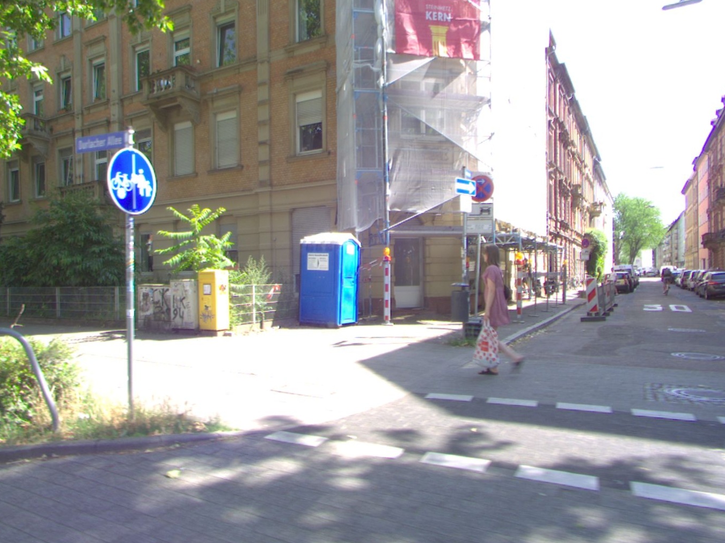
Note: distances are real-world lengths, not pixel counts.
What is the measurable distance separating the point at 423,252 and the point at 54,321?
11.2 meters

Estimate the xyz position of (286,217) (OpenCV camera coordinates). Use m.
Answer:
(-2.59, -1.75, 17.63)

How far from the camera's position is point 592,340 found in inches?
490

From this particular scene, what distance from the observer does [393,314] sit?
16.5 metres

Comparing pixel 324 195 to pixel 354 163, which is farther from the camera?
pixel 324 195

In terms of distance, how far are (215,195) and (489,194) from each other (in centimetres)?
1091

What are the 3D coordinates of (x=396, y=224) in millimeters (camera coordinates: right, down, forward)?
(1057, -1428, 16939)

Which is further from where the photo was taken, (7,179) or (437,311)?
(7,179)

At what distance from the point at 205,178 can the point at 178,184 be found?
4.50 feet

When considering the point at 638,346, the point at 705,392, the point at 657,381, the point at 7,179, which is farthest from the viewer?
the point at 7,179

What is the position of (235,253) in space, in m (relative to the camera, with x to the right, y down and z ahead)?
(-4.75, -0.66, 19.25)

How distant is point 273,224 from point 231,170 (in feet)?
9.12

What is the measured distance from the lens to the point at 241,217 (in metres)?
18.6

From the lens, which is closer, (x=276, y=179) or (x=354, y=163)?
(x=354, y=163)

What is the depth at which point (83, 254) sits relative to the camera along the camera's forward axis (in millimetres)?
15342

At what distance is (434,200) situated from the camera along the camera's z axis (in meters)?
14.3

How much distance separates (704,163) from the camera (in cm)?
7064

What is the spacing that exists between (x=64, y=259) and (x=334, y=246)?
890cm

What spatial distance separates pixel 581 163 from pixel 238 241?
46233mm

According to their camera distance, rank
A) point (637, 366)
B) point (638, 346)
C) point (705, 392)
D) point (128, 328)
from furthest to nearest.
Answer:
point (128, 328) > point (638, 346) > point (637, 366) > point (705, 392)

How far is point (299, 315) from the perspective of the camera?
13275 millimetres

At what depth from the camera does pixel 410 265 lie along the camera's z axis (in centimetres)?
1733

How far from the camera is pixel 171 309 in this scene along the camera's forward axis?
11150mm
